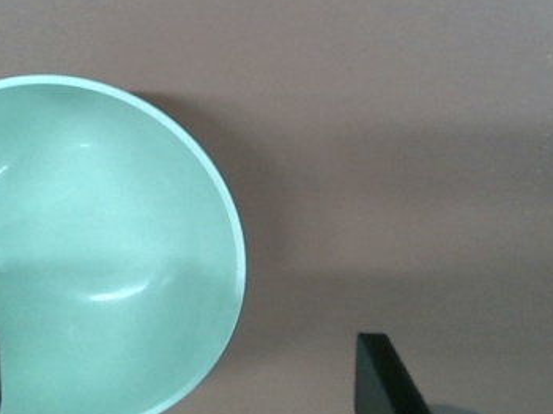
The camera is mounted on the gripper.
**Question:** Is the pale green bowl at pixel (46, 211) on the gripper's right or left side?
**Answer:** Left

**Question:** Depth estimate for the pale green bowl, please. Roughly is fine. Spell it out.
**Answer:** Ten inches

